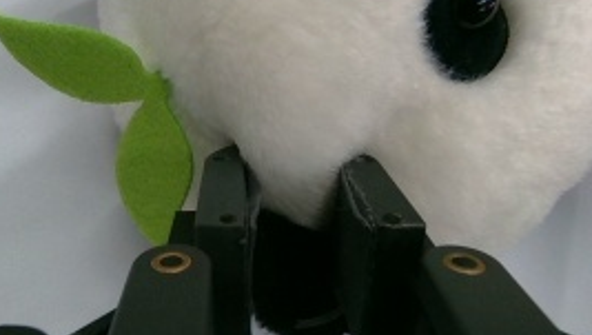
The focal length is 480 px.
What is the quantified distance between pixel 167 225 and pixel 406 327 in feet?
0.22

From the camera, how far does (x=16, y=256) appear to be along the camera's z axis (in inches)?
4.34

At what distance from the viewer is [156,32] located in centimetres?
11.8

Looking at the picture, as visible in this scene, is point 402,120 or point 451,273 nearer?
point 451,273

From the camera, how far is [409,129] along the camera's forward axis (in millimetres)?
100

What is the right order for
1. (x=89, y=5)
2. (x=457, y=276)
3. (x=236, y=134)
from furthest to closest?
1. (x=89, y=5)
2. (x=236, y=134)
3. (x=457, y=276)

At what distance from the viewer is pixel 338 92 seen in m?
0.11

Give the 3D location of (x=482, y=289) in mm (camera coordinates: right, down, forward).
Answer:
(25, 17, 68)

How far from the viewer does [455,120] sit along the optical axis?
0.382ft

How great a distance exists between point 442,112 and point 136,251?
0.283 ft

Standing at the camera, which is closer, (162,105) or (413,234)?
(413,234)

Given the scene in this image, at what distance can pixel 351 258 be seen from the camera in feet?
0.28

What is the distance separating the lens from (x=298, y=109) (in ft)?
0.36

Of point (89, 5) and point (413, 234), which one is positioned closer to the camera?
point (413, 234)

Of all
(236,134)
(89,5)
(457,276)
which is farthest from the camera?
(89,5)

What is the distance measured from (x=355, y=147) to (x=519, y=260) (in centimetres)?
16.5

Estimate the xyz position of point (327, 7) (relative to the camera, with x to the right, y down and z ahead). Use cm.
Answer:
(0.7, -3.5, 10.6)

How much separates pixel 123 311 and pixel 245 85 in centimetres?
6.4

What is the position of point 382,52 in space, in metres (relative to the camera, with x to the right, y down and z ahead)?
(0.019, -0.026, 0.110)

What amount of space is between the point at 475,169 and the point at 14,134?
0.11 m

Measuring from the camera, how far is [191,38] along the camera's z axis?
114 millimetres

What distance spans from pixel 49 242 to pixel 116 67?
48 millimetres

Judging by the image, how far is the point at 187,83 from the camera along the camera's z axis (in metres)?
0.11
